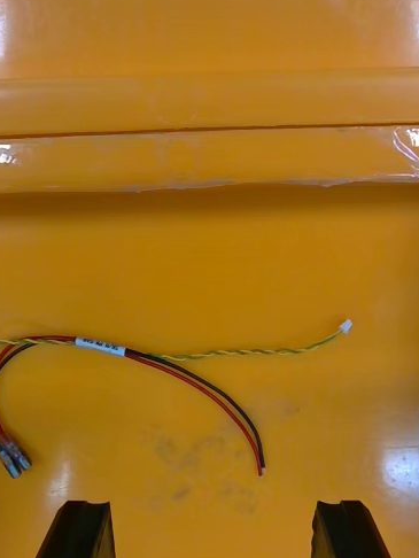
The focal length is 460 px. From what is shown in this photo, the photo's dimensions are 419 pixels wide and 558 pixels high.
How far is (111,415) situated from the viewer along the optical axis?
0.223 metres

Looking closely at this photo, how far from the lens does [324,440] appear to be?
228 mm

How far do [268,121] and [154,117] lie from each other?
32 mm

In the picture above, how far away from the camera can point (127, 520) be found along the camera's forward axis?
0.780 ft

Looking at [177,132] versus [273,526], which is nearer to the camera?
[177,132]

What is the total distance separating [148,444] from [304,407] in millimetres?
81

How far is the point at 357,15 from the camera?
18.3 cm

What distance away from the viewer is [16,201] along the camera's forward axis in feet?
0.649

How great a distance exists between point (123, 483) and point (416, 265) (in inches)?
7.16

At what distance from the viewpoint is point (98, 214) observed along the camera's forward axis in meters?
0.200

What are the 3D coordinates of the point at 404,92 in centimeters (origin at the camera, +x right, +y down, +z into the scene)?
(5.6, -5.3, 13.0)

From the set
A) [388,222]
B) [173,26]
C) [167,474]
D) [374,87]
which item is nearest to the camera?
[374,87]

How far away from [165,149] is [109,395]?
13.4cm

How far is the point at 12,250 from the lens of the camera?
0.666ft

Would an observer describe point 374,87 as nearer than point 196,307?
Yes

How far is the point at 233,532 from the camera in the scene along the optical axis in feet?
0.789

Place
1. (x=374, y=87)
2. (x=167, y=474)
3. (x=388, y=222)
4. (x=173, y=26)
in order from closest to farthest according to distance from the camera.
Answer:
(x=374, y=87), (x=173, y=26), (x=388, y=222), (x=167, y=474)

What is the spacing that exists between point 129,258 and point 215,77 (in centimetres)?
9.7

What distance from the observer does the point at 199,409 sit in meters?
0.223

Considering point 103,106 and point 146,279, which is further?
point 146,279

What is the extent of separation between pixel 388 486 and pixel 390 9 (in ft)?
0.742

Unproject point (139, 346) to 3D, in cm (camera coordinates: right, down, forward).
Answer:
(-3.3, 3.2, 21.4)

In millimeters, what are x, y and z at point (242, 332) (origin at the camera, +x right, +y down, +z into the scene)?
(16, 25, 214)
